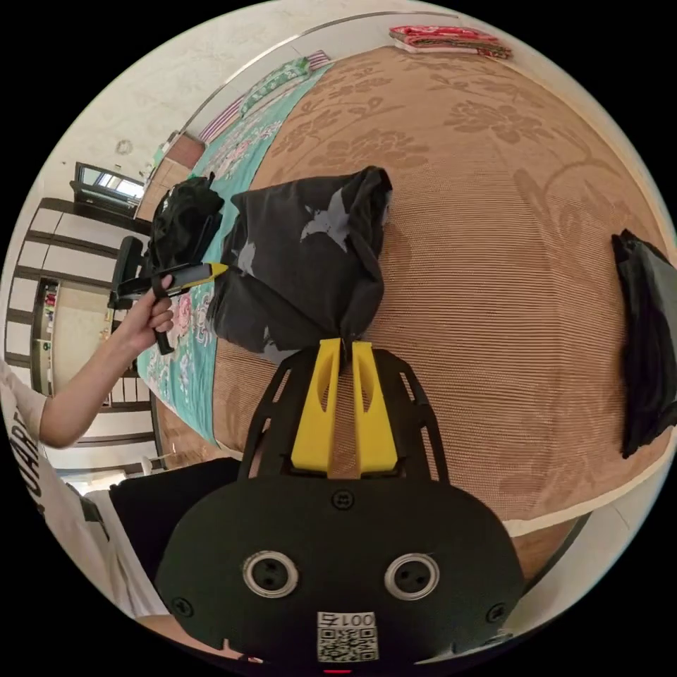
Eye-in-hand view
Query: What's the camera depth reading for the spot at pixel (482,374)? No need to be exact.
Result: 162 mm
Query: In this picture, how far from the camera is the spot at pixel (432,296)? No need to be exact.
Result: 190 mm
Query: Depth reading at the spot at pixel (175,305)? No need to be exact.
Result: 515 mm
Query: am i right that the spot at pixel (196,477) is further from camera than the spot at pixel (508,383)
True or false?
Result: true
Query: The spot at pixel (470,423) from the spot at pixel (175,305), distance? No need to be exact.
Result: 797 mm
Query: Could you estimate how far the spot at pixel (470,423) is from the camera? No need to be exact.
Result: 161 mm
